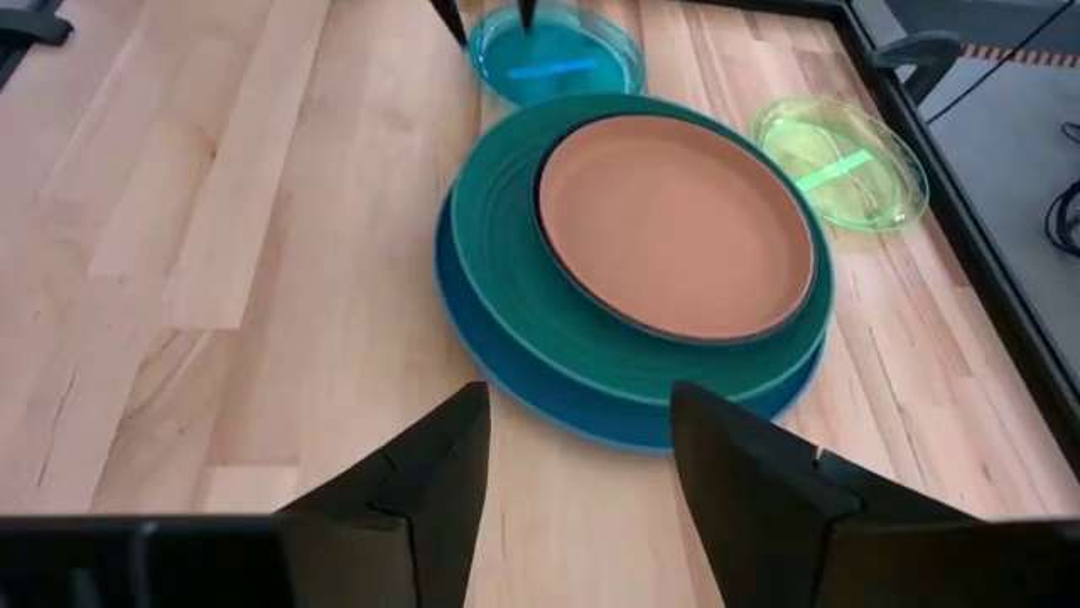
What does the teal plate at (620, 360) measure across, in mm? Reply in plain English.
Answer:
The teal plate at (620, 360) has a width of 246mm.
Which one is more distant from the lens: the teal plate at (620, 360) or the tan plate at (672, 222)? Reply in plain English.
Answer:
Depth comparison of the teal plate at (620, 360) and the tan plate at (672, 222): the farther is the tan plate.
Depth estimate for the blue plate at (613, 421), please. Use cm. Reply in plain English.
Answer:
The blue plate at (613, 421) is at a depth of 29.7cm.
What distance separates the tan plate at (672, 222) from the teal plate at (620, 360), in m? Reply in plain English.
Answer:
The teal plate at (620, 360) lies at a distance from the tan plate at (672, 222) of about 0.120m.
